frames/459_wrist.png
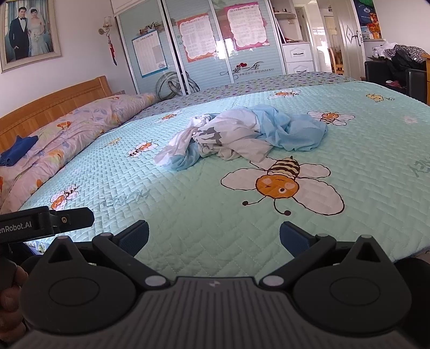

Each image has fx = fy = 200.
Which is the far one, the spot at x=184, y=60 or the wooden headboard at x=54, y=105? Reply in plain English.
Between the spot at x=184, y=60 and the wooden headboard at x=54, y=105, the more distant from the lens is the spot at x=184, y=60.

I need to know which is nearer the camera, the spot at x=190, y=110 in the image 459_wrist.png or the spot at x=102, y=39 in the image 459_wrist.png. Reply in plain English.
Of the spot at x=190, y=110 in the image 459_wrist.png and the spot at x=102, y=39 in the image 459_wrist.png, nearest the camera position is the spot at x=190, y=110 in the image 459_wrist.png.

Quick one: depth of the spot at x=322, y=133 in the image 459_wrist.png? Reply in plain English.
From where the picture was taken, the spot at x=322, y=133 in the image 459_wrist.png is about 13.7 inches away.

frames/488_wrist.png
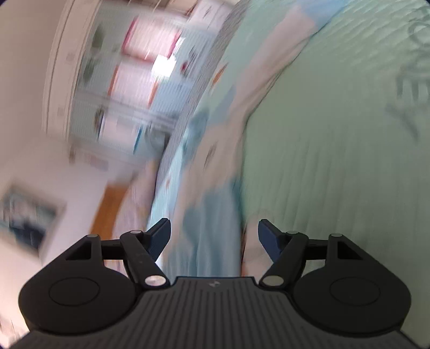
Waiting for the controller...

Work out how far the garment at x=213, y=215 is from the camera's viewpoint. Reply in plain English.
The distance between the lens and the garment at x=213, y=215 is 13.3 inches.

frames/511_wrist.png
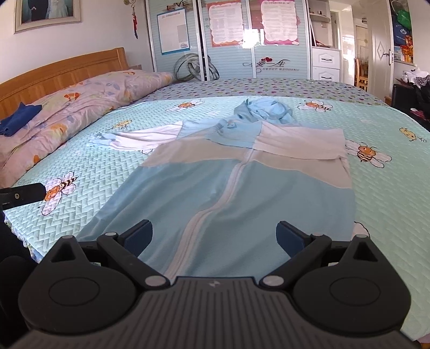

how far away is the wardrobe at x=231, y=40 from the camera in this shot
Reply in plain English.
The distance from the camera to the wardrobe at x=231, y=40 is 82.2 inches.

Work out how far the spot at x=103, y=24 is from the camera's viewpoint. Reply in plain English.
The spot at x=103, y=24 sits 55.3 inches from the camera.

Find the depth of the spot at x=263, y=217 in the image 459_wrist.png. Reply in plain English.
Measured from the camera, the spot at x=263, y=217 in the image 459_wrist.png is 9.3 inches away.

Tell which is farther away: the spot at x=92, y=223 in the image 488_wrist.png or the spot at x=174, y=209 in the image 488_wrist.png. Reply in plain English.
Between the spot at x=92, y=223 in the image 488_wrist.png and the spot at x=174, y=209 in the image 488_wrist.png, the more distant from the lens is the spot at x=92, y=223 in the image 488_wrist.png.

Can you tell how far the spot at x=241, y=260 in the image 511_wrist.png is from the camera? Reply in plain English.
The camera depth at the spot at x=241, y=260 in the image 511_wrist.png is 8.8 inches.

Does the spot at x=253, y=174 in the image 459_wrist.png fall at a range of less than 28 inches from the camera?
Yes.

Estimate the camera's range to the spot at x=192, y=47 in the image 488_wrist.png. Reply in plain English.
The camera sees the spot at x=192, y=47 in the image 488_wrist.png at a depth of 80.4 inches.

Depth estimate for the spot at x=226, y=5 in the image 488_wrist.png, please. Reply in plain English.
The z-distance from the camera to the spot at x=226, y=5 in the image 488_wrist.png is 67.8 inches.

